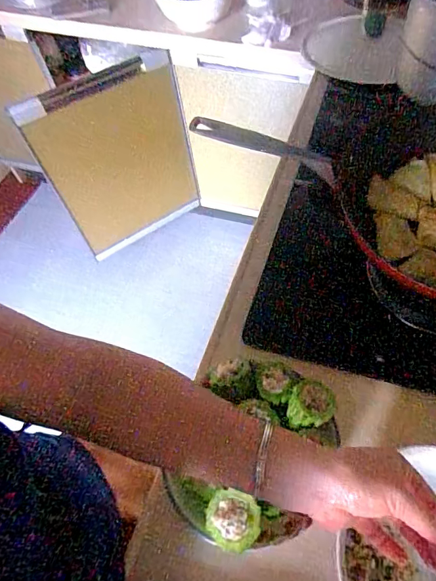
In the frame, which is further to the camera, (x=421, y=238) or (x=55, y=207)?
(x=55, y=207)

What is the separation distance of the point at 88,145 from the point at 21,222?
48.2 centimetres

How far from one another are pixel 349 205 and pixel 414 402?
0.924 feet

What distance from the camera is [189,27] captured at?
40.98 inches

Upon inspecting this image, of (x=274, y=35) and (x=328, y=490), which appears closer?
(x=328, y=490)

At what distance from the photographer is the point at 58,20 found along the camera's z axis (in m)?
1.15

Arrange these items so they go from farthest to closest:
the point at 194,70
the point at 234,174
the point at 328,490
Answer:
the point at 234,174, the point at 194,70, the point at 328,490

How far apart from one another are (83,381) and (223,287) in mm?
1340

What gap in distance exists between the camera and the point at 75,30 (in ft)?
3.80

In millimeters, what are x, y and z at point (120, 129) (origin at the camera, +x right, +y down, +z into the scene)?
(-312, -529, 1402)

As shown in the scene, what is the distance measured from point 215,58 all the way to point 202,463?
106.1cm

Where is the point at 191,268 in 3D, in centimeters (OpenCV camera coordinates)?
(-9.9, -9.4, 171.2)

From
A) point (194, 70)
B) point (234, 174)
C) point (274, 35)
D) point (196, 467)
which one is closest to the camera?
point (196, 467)

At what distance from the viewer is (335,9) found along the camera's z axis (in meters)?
1.05

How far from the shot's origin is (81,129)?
141.1 centimetres

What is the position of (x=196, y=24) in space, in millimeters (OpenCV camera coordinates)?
(-52, -662, 1032)

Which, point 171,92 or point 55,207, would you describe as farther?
point 55,207

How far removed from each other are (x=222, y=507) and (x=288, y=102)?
1039 millimetres

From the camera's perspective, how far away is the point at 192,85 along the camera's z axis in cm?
120.8

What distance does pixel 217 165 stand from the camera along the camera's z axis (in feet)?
4.95

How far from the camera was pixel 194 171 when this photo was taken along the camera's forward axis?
1497 millimetres

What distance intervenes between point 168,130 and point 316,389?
1.11m

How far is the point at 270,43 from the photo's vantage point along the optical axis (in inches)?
39.35
